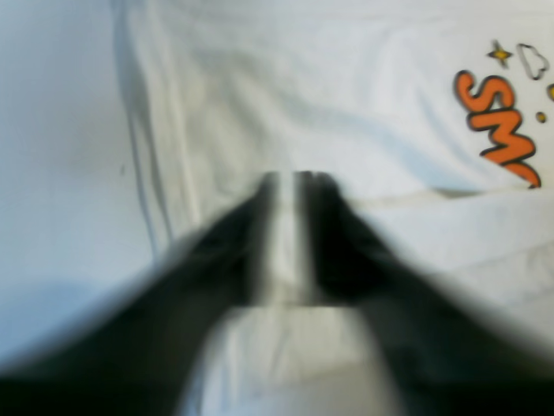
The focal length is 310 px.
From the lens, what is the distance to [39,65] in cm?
18.3

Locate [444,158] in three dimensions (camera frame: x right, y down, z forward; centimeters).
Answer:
(12.5, -3.7, 22.5)

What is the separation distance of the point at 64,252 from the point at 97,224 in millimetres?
20

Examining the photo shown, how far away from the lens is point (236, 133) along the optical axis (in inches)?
7.74

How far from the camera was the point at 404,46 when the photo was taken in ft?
0.800

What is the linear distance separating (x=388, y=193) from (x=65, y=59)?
21.1 centimetres

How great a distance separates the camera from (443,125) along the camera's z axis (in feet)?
0.768

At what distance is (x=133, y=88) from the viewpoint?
190mm

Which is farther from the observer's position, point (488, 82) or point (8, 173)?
point (488, 82)

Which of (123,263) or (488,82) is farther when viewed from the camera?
(488,82)

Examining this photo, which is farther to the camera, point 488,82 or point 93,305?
point 488,82

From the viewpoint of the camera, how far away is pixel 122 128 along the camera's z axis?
184mm

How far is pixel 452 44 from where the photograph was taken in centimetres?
25.6

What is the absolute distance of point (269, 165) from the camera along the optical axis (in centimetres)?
19.6

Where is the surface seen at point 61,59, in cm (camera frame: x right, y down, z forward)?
(-12.3, -8.5, 18.6)

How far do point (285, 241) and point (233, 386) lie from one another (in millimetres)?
79

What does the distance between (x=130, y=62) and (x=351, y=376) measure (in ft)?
0.730

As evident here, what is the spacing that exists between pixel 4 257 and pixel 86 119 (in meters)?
0.081

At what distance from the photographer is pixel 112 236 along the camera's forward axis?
0.171 metres

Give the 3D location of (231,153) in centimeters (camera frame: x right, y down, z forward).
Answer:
(-2.7, -3.3, 19.3)

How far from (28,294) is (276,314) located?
122 millimetres
